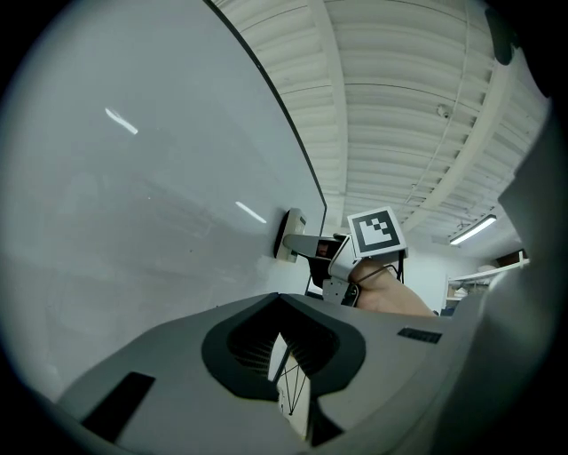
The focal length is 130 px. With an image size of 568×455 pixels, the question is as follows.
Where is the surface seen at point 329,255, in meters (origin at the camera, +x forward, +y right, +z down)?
(0.200, 0.075, 0.053)

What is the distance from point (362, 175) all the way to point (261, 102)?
212.8 cm

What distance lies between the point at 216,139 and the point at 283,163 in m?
0.169

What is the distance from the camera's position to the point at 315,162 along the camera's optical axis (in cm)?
193.6

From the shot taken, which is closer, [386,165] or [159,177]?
[159,177]

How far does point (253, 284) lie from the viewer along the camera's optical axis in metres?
0.239

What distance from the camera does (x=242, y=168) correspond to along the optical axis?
197mm

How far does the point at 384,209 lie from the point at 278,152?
230mm

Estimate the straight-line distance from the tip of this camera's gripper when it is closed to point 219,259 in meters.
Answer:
0.115

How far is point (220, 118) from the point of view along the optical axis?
0.149 m

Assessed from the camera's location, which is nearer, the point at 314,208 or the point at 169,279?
the point at 169,279

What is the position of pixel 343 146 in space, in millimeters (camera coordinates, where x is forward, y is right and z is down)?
(1413, 754, -915)

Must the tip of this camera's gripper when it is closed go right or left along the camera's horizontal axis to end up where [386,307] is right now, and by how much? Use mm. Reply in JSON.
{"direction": "right", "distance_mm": 126}

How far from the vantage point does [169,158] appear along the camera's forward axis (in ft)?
0.355

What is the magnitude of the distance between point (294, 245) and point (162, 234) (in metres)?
0.197

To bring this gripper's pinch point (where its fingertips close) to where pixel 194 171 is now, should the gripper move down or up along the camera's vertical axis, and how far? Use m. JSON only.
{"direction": "up", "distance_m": 0.112}

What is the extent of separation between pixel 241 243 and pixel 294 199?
0.635 feet

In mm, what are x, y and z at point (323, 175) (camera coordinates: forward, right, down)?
(2156, 713, -787)

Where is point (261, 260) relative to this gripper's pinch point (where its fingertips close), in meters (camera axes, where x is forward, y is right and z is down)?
(0.144, -0.047, 0.022)

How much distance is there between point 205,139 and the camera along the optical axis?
13.9 centimetres

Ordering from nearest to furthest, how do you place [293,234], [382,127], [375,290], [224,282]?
[375,290] < [224,282] < [293,234] < [382,127]

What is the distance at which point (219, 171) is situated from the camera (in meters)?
0.164

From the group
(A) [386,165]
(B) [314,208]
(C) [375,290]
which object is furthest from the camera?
(A) [386,165]

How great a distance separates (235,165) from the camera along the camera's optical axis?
18.5 cm

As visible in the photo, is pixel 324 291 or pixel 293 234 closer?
pixel 324 291

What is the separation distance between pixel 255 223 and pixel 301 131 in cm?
174.7

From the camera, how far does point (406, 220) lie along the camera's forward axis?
2349 millimetres
